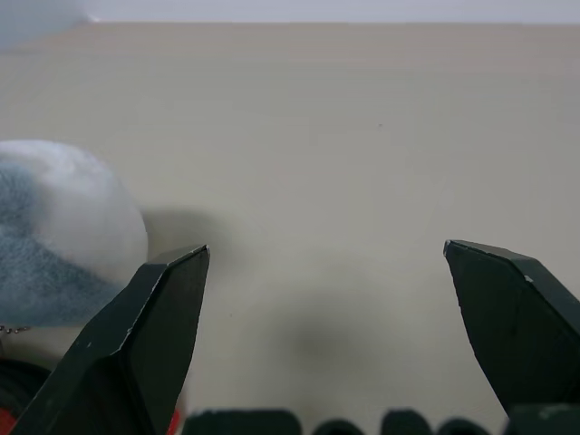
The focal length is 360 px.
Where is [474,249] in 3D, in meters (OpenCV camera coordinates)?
(0.047, 0.008, 0.089)

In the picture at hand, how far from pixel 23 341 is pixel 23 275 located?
0.205 ft

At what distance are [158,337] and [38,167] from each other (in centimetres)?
8.7

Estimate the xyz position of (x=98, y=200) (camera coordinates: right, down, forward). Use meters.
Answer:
(-0.068, -0.006, 0.131)

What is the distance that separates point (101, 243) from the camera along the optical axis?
129mm

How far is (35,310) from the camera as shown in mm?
121

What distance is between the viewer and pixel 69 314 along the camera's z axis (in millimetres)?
129

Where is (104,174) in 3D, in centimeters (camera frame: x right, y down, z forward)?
(-7.1, -1.7, 14.1)

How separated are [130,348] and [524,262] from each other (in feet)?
0.259

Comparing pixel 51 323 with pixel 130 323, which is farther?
pixel 51 323

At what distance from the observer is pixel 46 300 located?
120mm

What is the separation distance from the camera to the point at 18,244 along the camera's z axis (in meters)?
0.110

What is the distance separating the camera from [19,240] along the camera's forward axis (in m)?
0.109

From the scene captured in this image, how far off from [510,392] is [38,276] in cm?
13.4

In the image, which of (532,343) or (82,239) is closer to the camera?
(532,343)

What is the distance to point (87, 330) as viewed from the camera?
0.061m

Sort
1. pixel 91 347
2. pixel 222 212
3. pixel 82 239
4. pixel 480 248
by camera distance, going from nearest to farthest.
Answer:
pixel 91 347
pixel 480 248
pixel 82 239
pixel 222 212

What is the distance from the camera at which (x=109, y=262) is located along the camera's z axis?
0.434 ft

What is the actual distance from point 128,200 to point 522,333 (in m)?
0.143

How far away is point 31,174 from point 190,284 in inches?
2.65

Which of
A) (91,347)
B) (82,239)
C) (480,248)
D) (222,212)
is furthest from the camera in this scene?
(222,212)

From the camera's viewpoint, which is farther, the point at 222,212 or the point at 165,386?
the point at 222,212

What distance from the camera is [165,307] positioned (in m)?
0.071
